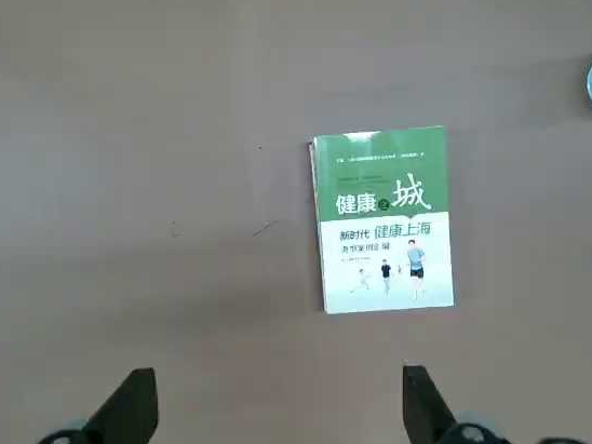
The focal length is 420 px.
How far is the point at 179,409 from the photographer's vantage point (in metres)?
0.630

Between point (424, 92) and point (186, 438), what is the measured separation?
2.027ft

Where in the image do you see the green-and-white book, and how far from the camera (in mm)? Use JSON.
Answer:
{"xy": [385, 220], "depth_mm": 556}

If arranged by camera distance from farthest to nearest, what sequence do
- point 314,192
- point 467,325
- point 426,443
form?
point 467,325 → point 314,192 → point 426,443

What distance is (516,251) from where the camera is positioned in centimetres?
59.8

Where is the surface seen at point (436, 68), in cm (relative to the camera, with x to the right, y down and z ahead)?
(19.7, -21.4, 57.7)

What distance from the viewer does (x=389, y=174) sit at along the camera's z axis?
54.9 centimetres

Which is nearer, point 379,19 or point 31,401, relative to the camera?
point 379,19

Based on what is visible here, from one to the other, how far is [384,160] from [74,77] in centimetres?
44.5

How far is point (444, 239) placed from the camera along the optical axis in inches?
21.91

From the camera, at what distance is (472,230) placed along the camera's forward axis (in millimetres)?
596

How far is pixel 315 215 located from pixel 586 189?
39.1 cm

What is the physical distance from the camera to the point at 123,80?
58.8cm

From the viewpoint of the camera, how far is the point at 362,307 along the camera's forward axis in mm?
568

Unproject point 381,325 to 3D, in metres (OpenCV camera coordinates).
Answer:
(0.126, 0.152, 0.611)

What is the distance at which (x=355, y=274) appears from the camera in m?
0.564

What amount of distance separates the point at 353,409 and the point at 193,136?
1.527ft

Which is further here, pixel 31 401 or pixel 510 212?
pixel 31 401
